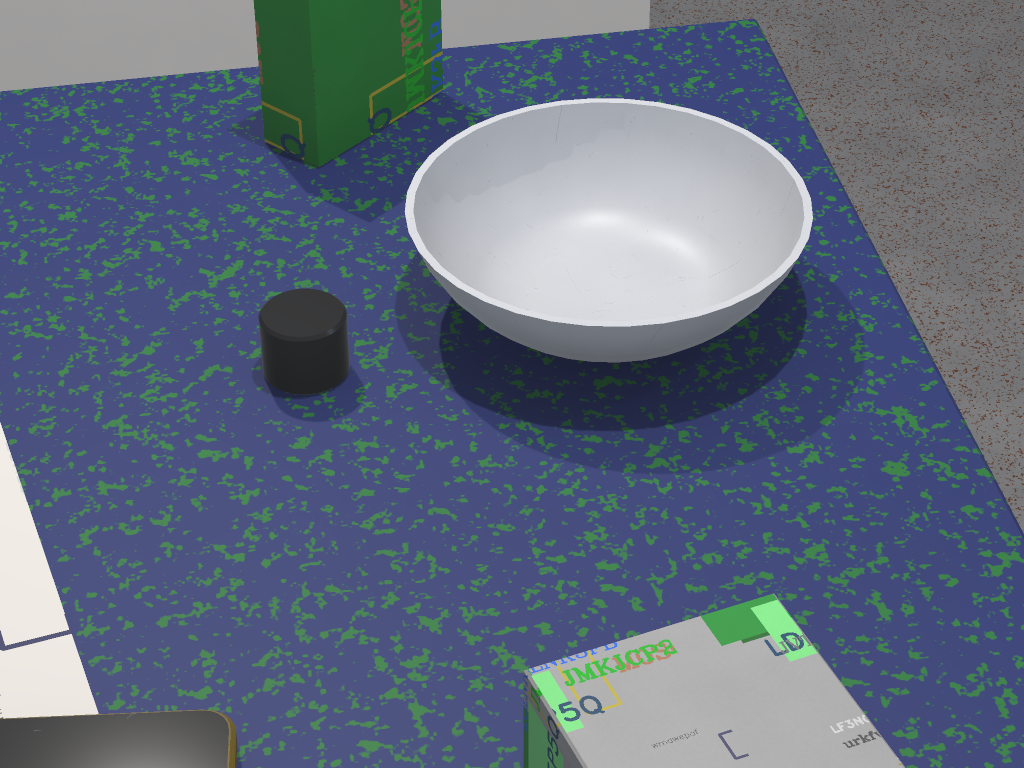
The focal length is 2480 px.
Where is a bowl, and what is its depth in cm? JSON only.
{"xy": [608, 225], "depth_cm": 92.6}
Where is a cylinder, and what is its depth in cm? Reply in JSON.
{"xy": [304, 341], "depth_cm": 84.0}
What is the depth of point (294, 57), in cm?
94.4
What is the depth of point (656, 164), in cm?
92.7
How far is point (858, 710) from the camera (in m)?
0.64
